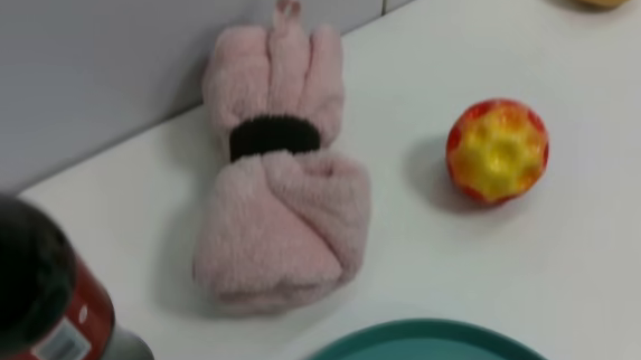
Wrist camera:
**Guess how far the bottle at (60, 333) is from the lens. (Unit: centimeters)**
The camera is 26.9 cm from the bottle at (60, 333).

**Please work out how wide the toy at (498, 141) is. (Unit: centimeters)**
Something like 6.4 cm.

**I'm wondering how far the plush at (284, 228) is from the bottle at (60, 333). (Unit: centimeters)**
~14.2 cm

